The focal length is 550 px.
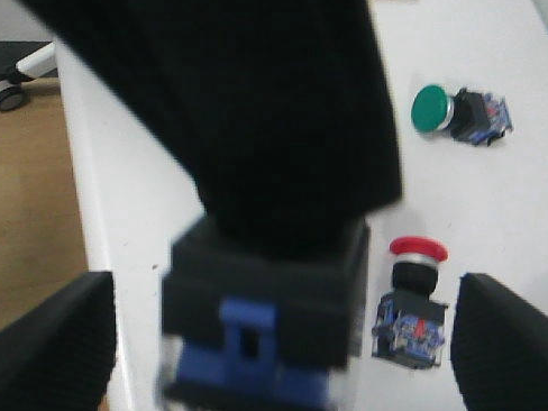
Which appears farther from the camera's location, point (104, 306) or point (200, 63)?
point (104, 306)

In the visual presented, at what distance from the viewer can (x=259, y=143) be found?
0.281ft

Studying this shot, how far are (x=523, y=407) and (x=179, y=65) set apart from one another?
0.251ft

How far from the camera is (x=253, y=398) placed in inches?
3.67

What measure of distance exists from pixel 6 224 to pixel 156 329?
2.554 feet

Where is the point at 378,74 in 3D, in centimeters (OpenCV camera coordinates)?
(1.6, -1.9, 8.0)

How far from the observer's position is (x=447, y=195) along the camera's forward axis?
44.6cm

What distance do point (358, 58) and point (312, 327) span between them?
0.042m

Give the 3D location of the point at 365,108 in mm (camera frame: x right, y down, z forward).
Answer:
(14, -15, 82)

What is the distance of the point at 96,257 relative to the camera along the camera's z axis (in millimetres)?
327

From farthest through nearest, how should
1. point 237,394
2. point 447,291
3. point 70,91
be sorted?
point 447,291
point 70,91
point 237,394

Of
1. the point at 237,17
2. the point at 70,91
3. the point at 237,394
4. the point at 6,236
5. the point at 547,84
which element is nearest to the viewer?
the point at 237,17

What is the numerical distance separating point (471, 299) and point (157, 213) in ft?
0.872

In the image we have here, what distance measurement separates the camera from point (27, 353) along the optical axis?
0.083 metres

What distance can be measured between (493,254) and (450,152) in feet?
0.300

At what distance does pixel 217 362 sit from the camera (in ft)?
0.307

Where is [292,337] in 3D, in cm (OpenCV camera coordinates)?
(0.3, 2.1, 9.0)

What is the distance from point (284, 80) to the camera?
0.078 metres

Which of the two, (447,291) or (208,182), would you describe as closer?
(208,182)

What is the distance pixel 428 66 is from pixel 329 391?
17.73 inches

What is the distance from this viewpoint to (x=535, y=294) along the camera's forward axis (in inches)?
17.37

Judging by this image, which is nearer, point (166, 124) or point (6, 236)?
point (166, 124)

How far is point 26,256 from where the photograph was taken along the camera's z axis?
993 mm
